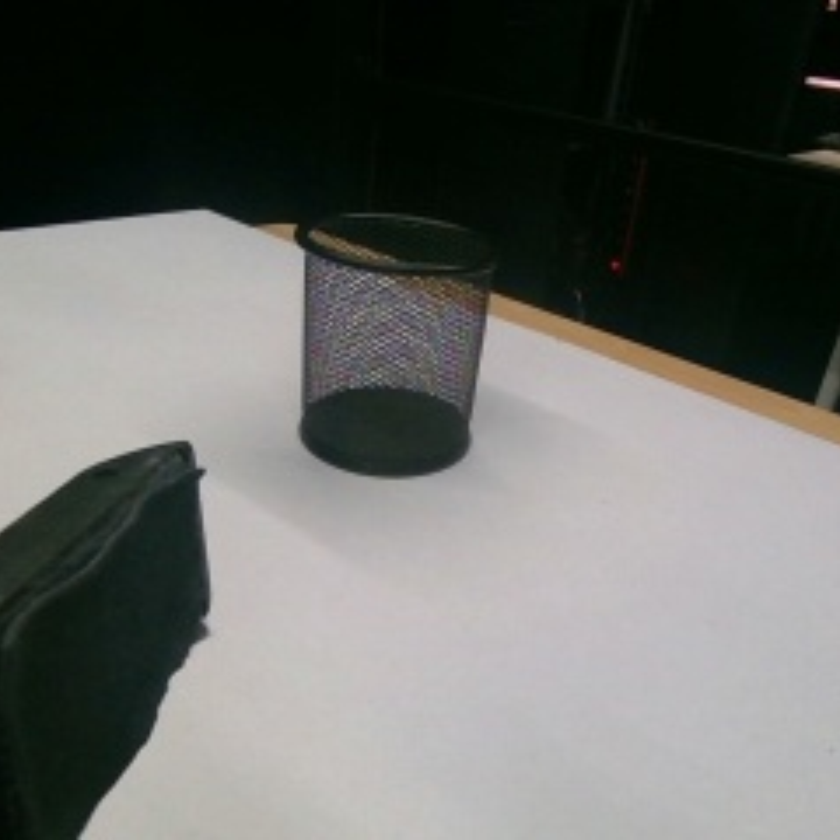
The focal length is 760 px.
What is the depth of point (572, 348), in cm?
51.8
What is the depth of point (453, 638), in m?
0.257
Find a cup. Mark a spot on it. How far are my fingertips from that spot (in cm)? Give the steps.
Where the fingertips would meet: at (552, 464), depth ≈ 11.2 cm
Cup: at (397, 271), depth ≈ 29.8 cm
Forward = object depth − fingertip depth = 29.8 − 11.2 = 18.6 cm
Right of the fingertips ≈ -4.6 cm
Down from the fingertips ≈ -6.5 cm
Total distance = √(forward² + right² + down²) = √(18.6² + (-4.6)² + (-6.5)²) = 20.2 cm
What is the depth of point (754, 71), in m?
1.598
